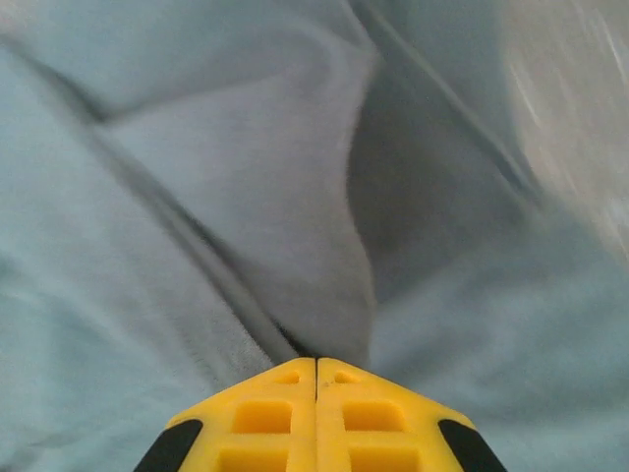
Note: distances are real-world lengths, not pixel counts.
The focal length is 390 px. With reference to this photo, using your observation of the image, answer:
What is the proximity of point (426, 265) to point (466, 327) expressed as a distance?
26 mm

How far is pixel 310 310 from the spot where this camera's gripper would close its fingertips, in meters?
0.06

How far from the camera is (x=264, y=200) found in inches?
5.66

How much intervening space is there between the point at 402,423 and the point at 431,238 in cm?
7.4

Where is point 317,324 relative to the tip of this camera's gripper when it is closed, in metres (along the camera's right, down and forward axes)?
(-0.001, 0.000, 0.054)

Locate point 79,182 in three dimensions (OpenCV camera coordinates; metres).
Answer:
(-0.104, -0.022, 0.165)

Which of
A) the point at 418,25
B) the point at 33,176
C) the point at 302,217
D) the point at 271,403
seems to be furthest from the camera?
the point at 33,176

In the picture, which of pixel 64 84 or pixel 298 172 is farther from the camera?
pixel 64 84

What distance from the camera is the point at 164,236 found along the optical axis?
0.16 m

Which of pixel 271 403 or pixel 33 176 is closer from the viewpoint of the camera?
pixel 271 403

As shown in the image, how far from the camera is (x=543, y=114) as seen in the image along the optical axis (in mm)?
114

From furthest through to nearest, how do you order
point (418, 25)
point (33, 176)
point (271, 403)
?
1. point (33, 176)
2. point (418, 25)
3. point (271, 403)

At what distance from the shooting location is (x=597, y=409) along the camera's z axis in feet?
0.41

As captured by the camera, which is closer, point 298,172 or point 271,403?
point 271,403

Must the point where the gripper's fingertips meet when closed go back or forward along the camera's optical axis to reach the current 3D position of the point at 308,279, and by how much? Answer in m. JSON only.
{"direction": "forward", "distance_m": 0.052}

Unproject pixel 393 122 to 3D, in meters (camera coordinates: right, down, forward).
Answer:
(0.025, -0.036, 0.126)

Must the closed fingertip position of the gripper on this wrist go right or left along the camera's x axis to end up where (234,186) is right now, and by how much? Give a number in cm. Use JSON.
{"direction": "left", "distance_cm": 3.2}

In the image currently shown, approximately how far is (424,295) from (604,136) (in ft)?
0.24

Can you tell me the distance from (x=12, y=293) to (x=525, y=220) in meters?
0.23

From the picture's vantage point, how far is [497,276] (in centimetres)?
12.7

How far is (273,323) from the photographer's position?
0.502ft

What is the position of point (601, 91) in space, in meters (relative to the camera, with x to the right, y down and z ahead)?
(0.081, -0.040, 0.109)

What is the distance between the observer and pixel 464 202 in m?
0.12

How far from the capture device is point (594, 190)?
0.374 ft

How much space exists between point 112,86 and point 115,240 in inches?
2.51

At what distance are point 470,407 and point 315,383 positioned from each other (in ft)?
0.29

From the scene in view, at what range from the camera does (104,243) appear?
0.17 m
